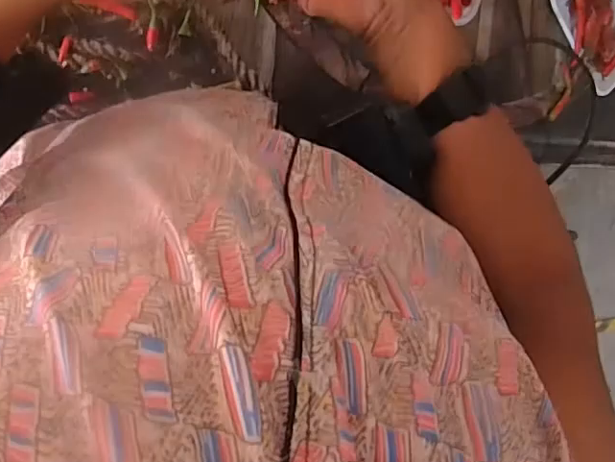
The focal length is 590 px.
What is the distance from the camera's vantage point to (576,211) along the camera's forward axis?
1619mm

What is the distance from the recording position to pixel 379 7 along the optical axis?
0.319m

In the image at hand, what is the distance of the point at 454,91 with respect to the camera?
1.045ft

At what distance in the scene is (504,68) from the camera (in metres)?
0.522

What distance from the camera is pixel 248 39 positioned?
1.437ft

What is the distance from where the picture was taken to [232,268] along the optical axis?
189 millimetres

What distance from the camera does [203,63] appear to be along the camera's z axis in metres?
0.432

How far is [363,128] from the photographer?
1.057 feet

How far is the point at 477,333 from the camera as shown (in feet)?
0.675
